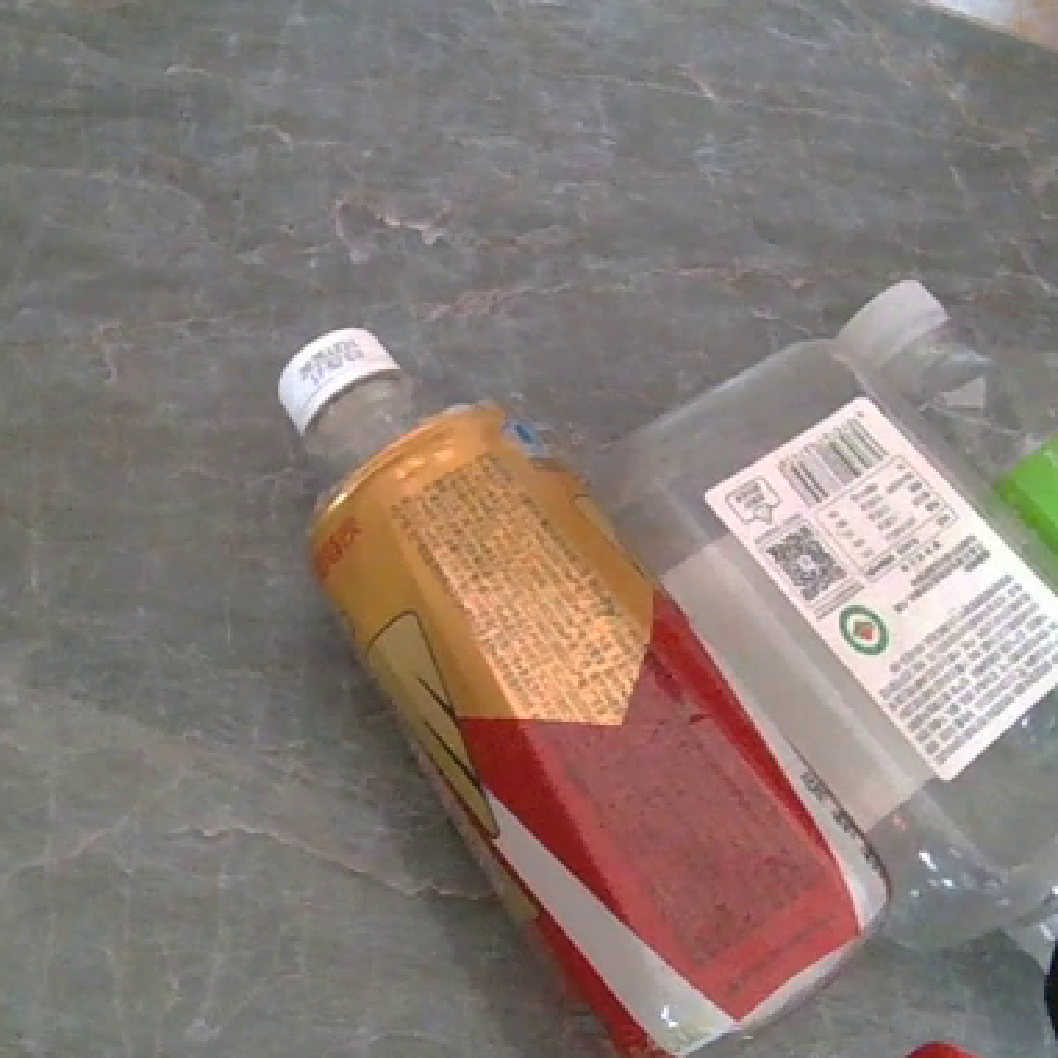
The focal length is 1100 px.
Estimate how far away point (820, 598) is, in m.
0.253
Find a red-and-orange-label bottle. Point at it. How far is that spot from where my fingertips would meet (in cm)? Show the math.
Where the fingertips would meet: at (511, 951), depth ≈ 9.4 cm
Red-and-orange-label bottle: at (673, 851), depth ≈ 20.7 cm
Ahead = object depth − fingertip depth = 20.7 − 9.4 = 11.3 cm
Right of the fingertips ≈ 3.2 cm
Down from the fingertips ≈ 2.3 cm
Distance = √(ahead² + right² + down²) = √(11.3² + 3.2² + 2.3²) = 12.0 cm
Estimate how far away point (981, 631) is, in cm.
25.7
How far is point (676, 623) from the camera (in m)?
0.232
